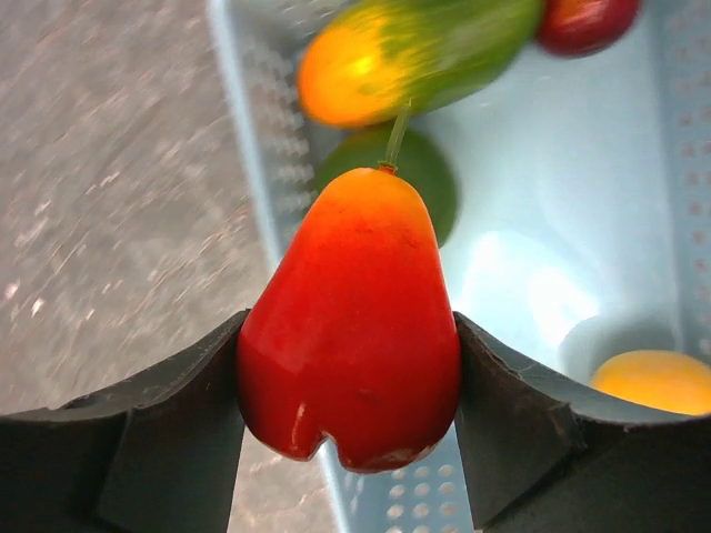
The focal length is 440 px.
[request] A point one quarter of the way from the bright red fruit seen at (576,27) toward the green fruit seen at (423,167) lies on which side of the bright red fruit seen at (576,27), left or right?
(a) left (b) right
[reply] (a)
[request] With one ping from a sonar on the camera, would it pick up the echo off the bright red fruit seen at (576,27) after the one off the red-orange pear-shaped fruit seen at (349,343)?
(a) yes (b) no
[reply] (a)
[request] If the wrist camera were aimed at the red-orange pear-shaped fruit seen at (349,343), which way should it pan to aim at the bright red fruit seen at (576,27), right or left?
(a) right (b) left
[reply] (a)
